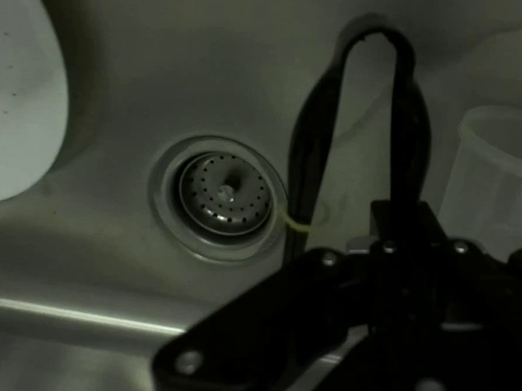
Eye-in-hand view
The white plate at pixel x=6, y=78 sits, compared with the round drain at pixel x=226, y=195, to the left in the photo.
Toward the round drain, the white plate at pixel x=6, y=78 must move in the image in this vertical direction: down.
